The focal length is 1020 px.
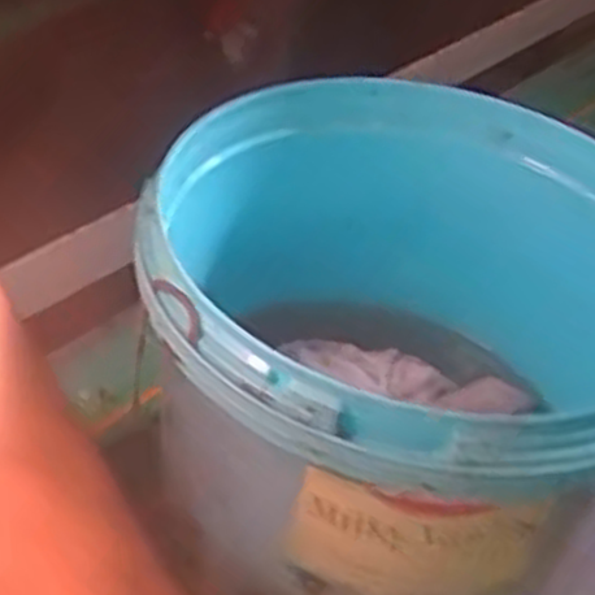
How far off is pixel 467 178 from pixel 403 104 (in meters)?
0.043

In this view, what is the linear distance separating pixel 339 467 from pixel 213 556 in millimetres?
104

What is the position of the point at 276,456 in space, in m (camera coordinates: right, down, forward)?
(-0.007, 0.047, 0.315)

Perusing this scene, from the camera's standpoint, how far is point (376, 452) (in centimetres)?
28.1

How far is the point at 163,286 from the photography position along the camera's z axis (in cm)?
30.8

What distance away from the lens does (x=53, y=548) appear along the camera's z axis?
0.292 meters

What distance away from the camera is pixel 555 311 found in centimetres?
43.4

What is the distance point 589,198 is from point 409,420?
15.6 centimetres

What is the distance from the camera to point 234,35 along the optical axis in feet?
5.191

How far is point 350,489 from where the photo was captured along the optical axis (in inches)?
12.06

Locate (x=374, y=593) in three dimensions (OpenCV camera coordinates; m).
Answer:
(0.023, 0.092, 0.339)

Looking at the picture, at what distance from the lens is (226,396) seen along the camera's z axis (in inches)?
11.62

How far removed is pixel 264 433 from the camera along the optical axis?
11.52 inches

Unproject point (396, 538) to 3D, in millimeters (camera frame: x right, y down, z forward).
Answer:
(28, 70, 317)

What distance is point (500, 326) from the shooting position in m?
0.460
